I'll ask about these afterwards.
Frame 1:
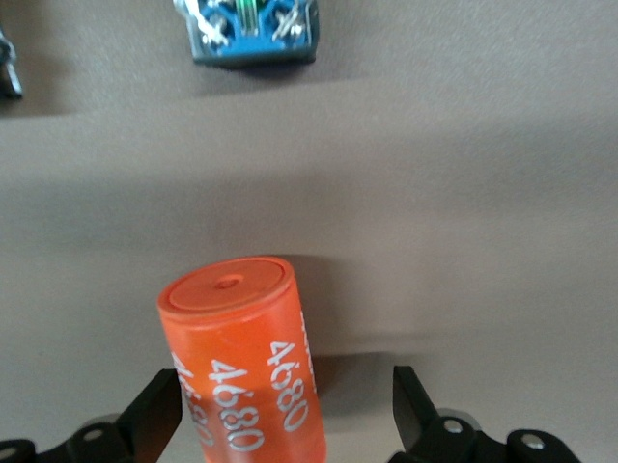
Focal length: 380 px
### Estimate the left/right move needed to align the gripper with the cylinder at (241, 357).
Left 1.1 cm

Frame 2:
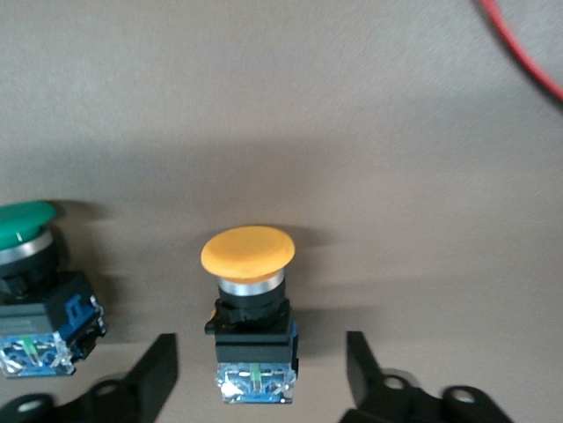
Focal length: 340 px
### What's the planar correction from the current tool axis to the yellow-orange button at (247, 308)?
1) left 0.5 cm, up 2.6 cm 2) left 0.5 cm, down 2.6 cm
1)

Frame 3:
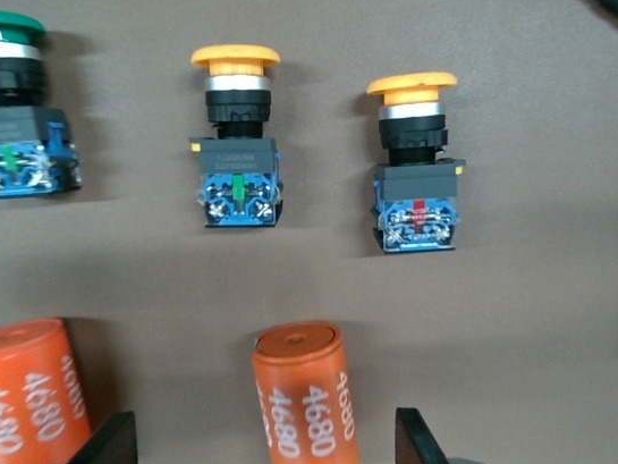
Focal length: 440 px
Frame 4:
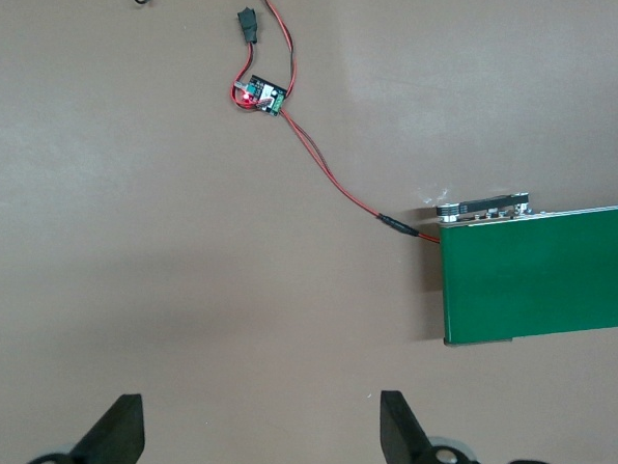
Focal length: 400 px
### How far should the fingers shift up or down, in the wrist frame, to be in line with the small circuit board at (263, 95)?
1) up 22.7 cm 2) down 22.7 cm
1)

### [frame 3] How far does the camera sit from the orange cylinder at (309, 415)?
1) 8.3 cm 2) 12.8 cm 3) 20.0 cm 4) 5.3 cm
3)

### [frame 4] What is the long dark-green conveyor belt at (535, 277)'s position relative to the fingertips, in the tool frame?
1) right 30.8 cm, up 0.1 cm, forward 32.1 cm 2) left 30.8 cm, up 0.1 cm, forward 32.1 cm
1)

